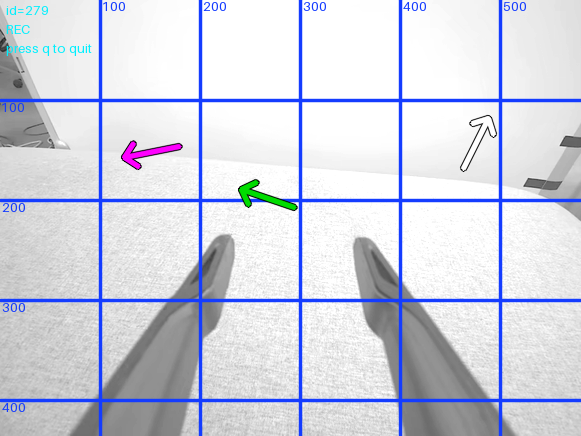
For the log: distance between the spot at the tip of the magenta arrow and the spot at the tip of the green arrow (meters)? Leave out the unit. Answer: 0.229
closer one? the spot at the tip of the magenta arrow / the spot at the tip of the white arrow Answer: spot at the tip of the magenta arrow
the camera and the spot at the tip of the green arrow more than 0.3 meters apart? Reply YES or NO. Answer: YES
